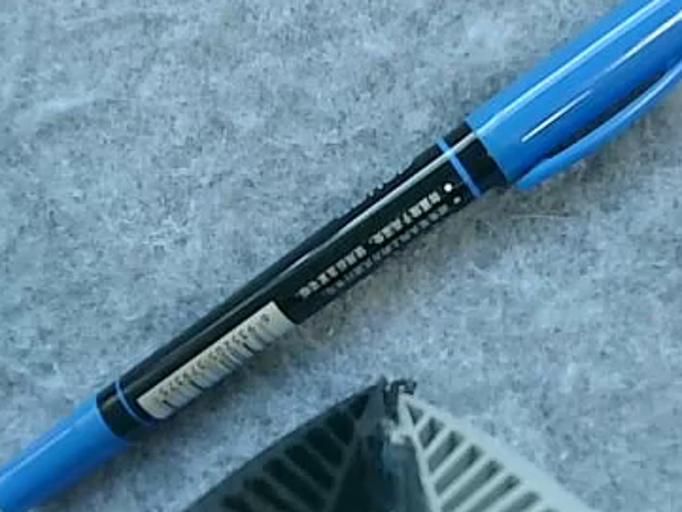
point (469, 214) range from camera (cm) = 14
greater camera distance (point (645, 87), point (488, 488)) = point (645, 87)
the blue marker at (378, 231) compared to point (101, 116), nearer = blue marker at (378, 231)
